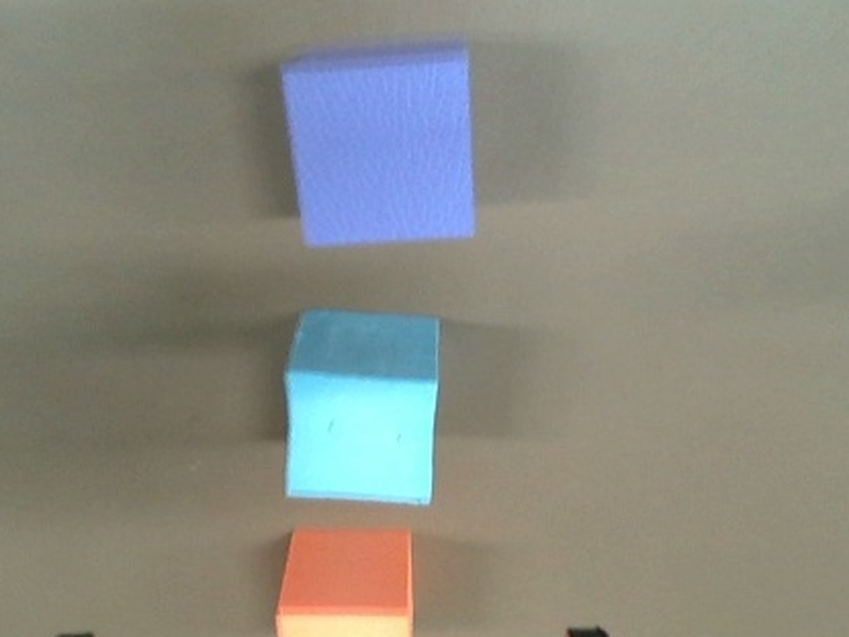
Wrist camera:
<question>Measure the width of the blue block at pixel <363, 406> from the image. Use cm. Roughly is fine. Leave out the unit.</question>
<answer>6</answer>
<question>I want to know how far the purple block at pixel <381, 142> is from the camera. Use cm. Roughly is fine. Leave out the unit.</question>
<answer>26</answer>
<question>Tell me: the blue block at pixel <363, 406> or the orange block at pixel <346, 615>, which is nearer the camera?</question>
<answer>blue block</answer>
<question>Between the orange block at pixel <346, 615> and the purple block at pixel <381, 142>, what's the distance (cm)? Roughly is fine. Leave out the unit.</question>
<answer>22</answer>
